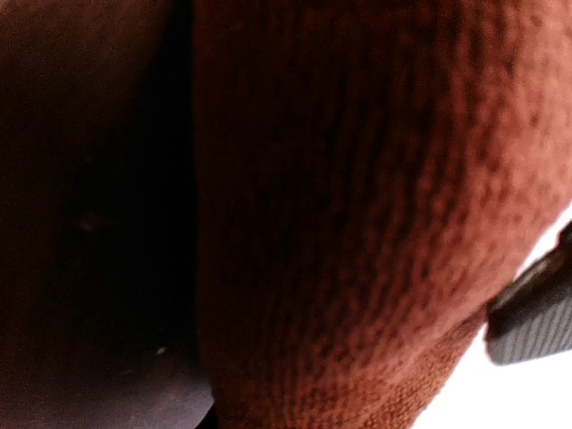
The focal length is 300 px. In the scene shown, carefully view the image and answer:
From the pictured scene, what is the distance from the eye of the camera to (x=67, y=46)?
0.078 feet

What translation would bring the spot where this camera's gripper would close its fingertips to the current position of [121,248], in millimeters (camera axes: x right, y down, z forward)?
(-27, -49, -51)

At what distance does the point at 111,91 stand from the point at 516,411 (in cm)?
53.9

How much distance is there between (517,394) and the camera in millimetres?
302

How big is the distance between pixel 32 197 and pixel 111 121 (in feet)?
0.046

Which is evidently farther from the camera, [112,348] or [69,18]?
[112,348]

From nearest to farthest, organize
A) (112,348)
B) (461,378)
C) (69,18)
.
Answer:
(69,18) → (112,348) → (461,378)

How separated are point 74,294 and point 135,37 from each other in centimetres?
3.7

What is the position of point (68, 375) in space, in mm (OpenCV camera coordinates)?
(-40, 29, 39)

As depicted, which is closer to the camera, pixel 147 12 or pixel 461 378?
pixel 147 12

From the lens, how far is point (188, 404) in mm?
75

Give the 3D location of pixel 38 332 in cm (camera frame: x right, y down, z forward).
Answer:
(-3.8, 1.8, 3.3)

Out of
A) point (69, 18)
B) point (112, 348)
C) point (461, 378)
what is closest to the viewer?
point (69, 18)

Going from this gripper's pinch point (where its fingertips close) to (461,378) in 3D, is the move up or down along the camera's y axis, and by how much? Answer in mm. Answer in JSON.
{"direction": "down", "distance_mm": 192}

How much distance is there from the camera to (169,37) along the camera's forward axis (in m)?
0.033

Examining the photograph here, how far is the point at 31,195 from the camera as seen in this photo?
0.090ft

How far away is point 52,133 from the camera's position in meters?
0.027

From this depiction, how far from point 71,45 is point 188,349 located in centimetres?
6.5

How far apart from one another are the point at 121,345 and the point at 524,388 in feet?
1.684

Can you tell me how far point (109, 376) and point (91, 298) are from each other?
0.85 inches

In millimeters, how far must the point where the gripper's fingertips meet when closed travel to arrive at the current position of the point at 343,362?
58

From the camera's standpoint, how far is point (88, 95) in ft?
0.094

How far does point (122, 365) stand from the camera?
1.95 inches

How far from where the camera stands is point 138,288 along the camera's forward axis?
47 mm

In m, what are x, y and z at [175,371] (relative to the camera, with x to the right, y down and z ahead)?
(-0.028, 0.039, 0.064)
